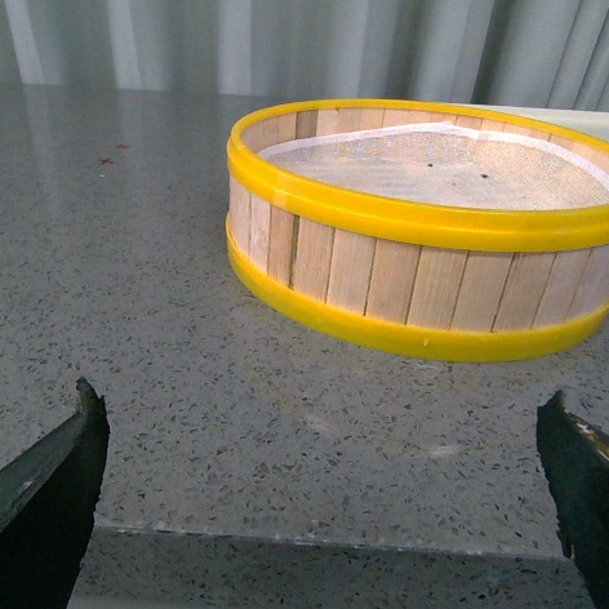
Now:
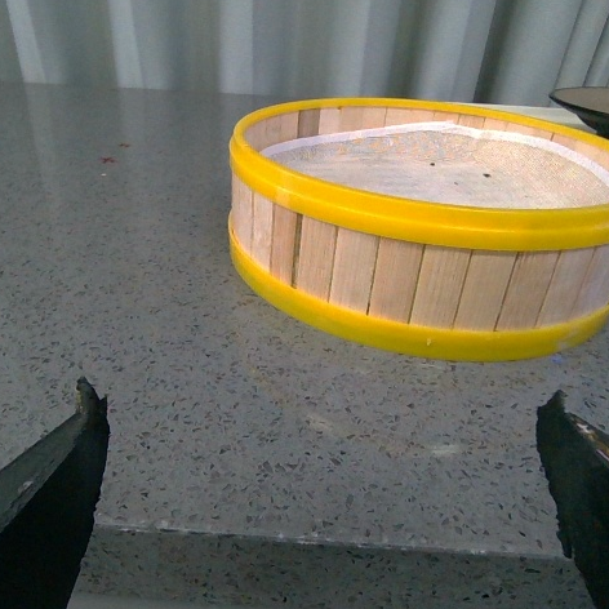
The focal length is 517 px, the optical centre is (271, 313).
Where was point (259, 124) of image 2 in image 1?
[257, 125]
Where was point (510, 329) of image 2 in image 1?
[506, 330]
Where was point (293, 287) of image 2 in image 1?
[290, 288]
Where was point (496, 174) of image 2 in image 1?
[493, 175]
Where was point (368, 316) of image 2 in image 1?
[365, 317]
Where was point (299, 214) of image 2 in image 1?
[297, 216]
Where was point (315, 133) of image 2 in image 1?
[313, 134]
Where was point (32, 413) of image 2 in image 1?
[30, 414]
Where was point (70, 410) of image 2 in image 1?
[68, 411]
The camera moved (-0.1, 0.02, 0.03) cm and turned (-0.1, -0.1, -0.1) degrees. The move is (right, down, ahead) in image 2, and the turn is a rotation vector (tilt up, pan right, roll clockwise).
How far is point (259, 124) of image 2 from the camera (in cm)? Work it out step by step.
Match in image 1: (257, 125)
Lens distortion: small
Without the rotation = (257, 125) rotated by (0.1, 0.1, 0.1) degrees = (258, 124)
Shift in x = 258 - 259 = -1 px, too small to triangulate
Estimated depth ≈ 31.4 cm
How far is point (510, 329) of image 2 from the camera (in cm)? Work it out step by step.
Match in image 1: (506, 330)
Lens distortion: small
Without the rotation = (506, 330) rotated by (0.1, 0.1, 0.1) degrees = (507, 330)
Shift in x = 507 - 510 = -3 px, too small to triangulate
Estimated depth ≈ 21.6 cm
